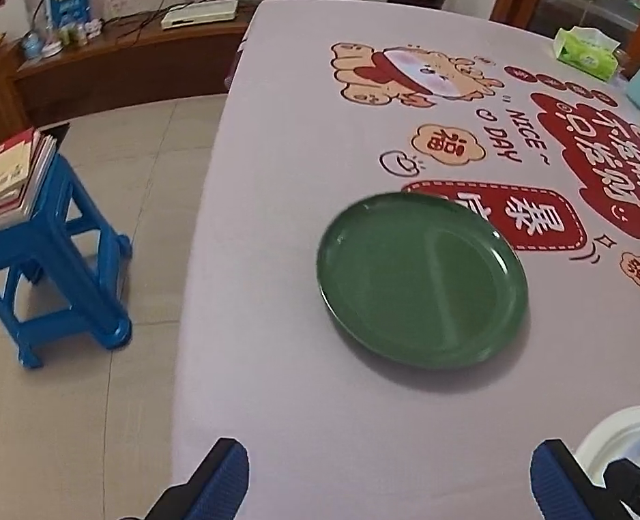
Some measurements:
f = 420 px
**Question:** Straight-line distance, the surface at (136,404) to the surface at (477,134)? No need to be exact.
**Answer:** about 39 in

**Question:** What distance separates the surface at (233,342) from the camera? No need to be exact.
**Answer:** about 12 in

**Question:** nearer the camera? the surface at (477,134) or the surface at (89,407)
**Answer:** the surface at (477,134)

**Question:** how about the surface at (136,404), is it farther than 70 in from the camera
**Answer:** nope

